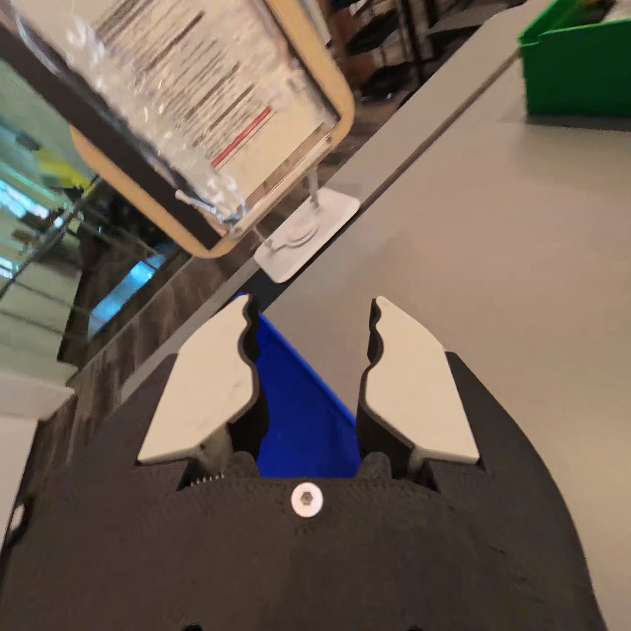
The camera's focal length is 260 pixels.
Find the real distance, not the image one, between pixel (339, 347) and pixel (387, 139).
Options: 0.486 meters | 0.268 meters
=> 0.486 meters
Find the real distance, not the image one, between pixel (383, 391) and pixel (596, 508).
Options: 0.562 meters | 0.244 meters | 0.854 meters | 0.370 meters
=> 0.244 meters
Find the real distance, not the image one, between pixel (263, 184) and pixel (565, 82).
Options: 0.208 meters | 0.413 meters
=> 0.413 meters
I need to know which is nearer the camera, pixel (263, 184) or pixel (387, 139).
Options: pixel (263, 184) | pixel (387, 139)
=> pixel (263, 184)
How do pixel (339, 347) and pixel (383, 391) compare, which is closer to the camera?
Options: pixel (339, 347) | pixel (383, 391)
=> pixel (383, 391)
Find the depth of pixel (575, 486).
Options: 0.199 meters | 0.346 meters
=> 0.199 meters
